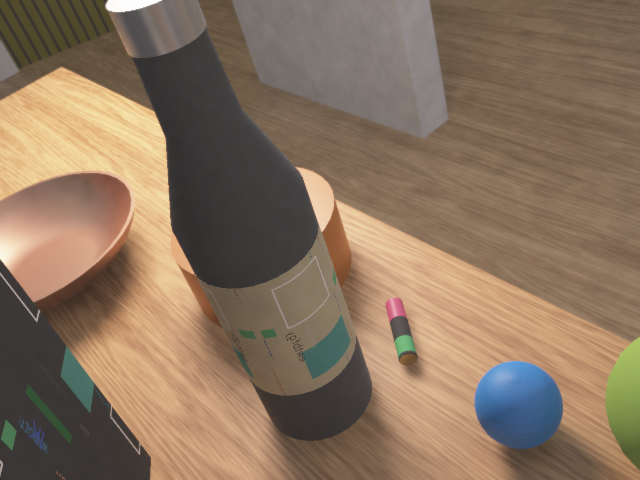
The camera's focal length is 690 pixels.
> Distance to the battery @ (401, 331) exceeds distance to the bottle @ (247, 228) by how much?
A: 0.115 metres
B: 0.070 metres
A
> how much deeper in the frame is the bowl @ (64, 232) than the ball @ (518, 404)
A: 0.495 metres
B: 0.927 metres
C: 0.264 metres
C
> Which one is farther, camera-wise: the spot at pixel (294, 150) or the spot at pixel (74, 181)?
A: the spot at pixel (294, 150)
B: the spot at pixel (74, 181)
A
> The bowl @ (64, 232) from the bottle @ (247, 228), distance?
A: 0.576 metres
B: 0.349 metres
B
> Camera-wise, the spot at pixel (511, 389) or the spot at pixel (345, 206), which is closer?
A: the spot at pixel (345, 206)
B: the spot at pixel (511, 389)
B
